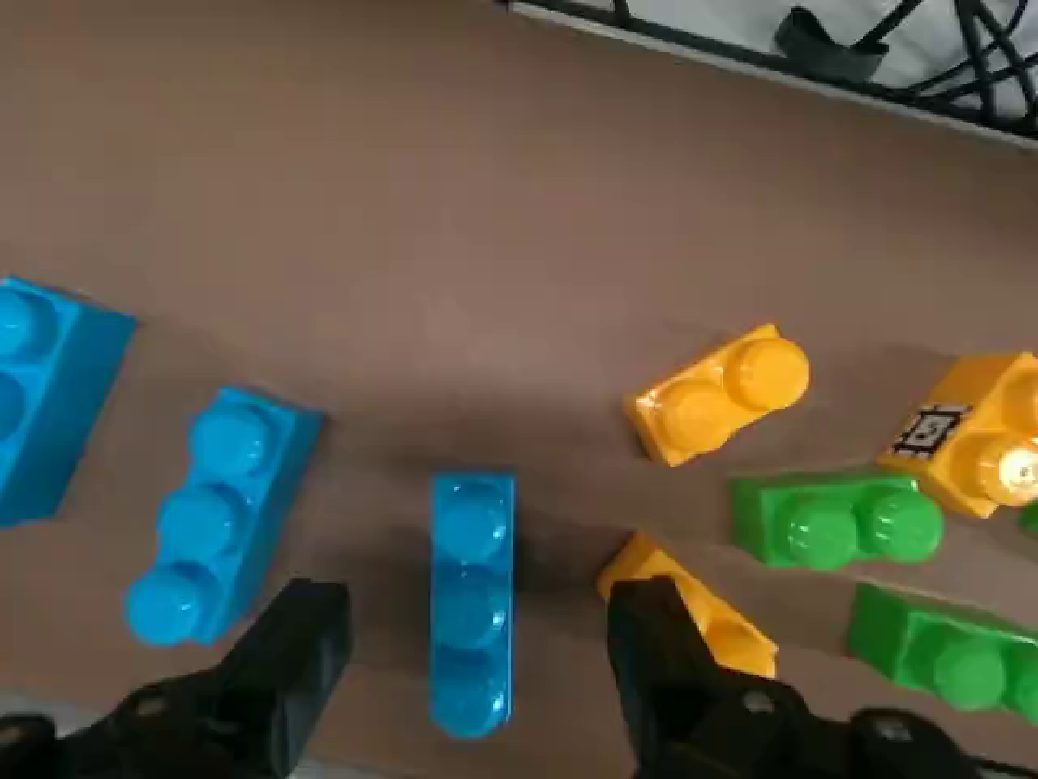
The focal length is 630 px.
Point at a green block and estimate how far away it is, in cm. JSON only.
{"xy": [836, 523], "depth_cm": 22.5}
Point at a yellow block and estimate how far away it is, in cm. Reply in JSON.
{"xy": [722, 395], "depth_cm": 22.5}
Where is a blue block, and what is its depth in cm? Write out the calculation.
Position in the image: (472, 606)
Endpoints: (470, 739), (473, 471)
Span in pixels = √((473 - 470)² + (739 - 471)²) = 268 px
Physical span ≈ 9.1 cm
Distance = focal length × physical span / span in pixels = 630 × 9.1 / 268 = 21.4 cm
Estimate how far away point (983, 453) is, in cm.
23.2
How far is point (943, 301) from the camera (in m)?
0.283
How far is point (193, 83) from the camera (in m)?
0.275
